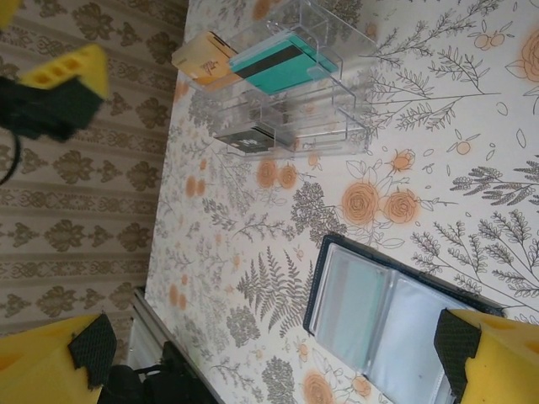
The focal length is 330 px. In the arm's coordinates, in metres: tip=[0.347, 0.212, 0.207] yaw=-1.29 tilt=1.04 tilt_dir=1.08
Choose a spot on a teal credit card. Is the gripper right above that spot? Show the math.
Teal credit card: pixel (278, 69)
Where the gripper would land: (501, 290)
Error right in the image: about -0.120 m
Error up in the image: about 0.189 m
Image right, in the arm's axes = (cos(yaw), sin(yaw)) = (cos(-1.29), sin(-1.29)) = (0.277, -0.961)
Image up, in the arm's axes = (-sin(yaw), cos(yaw)) = (0.961, 0.277)
Move = error right * image right + error up * image up = -0.120 * (0.277, -0.961) + 0.189 * (0.961, 0.277) = (0.148, 0.168) m
Target = tip + move = (0.347, 0.212) + (0.148, 0.168) = (0.495, 0.380) m
Length of the move = sqrt(0.148^2 + 0.168^2) = 0.224 m
Lined up (within 0.02 m)? 0.224 >= 0.02, so no
